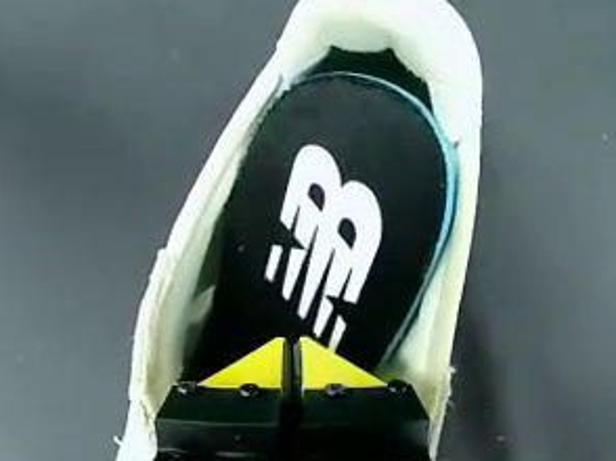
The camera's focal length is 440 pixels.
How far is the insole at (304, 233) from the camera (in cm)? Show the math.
Physical span ≈ 5.6 cm
Edges: (225, 214), (435, 265)
Span in the image = √((435 - 225)² + (265 - 214)²) = 216 px
Depth = focal length × physical span / span in the image = 440 × 5.6 / 216 = 11.4 cm
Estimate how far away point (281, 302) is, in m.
0.115
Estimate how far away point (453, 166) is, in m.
0.095
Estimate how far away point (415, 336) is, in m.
0.100
